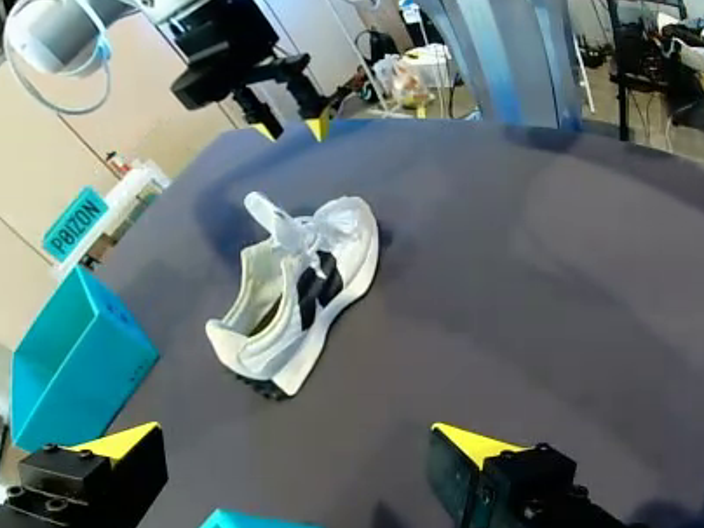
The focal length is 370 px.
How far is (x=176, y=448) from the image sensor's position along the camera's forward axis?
16.31 inches

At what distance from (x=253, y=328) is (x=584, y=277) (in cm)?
38.9

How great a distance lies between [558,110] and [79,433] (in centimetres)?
127.8

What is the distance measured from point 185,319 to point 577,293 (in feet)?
1.948

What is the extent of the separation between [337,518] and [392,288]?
272 millimetres

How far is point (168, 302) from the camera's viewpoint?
652 millimetres

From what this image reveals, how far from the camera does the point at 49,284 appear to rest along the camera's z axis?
1957 millimetres

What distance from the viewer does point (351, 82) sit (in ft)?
9.391

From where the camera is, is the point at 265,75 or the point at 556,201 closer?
the point at 265,75

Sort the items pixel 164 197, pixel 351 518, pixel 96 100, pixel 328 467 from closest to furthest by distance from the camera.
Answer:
pixel 351 518 < pixel 328 467 < pixel 164 197 < pixel 96 100

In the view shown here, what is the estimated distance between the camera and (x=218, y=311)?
567 mm

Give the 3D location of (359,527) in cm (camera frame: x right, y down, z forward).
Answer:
(1.6, 24.1, 27.8)

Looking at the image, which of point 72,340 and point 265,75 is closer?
point 265,75

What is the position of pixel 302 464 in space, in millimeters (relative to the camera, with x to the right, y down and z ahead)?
(-47, 210, 345)

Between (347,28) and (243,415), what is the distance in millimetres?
3151

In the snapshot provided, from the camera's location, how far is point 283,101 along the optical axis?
8.373ft

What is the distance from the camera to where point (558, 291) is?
0.354 metres

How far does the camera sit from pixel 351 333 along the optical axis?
17.06 inches

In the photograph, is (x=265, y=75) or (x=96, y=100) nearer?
(x=265, y=75)

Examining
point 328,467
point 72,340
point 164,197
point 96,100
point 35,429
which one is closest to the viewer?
point 328,467

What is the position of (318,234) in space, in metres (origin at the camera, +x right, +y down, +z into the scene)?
(-0.039, -0.035, 0.429)

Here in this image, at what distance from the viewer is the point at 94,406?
1.545ft

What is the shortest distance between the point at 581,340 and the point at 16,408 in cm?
89.1
